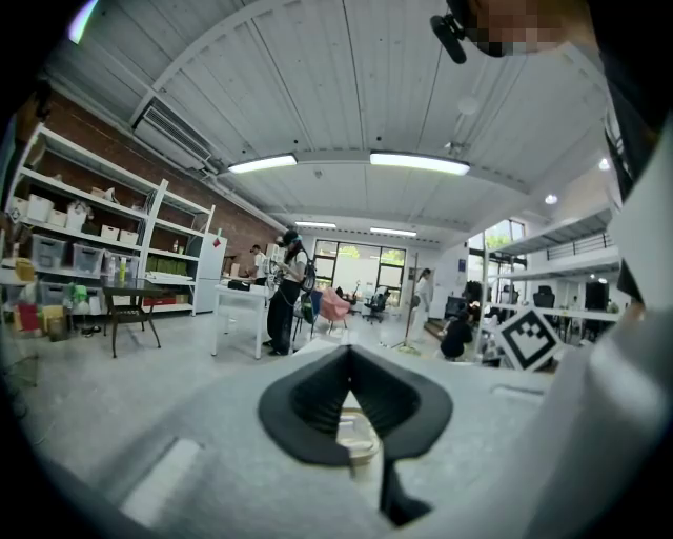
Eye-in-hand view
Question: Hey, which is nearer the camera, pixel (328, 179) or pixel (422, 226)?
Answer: pixel (328, 179)

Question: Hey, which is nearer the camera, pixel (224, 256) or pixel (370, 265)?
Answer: pixel (224, 256)

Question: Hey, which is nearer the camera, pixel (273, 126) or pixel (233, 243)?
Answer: pixel (273, 126)

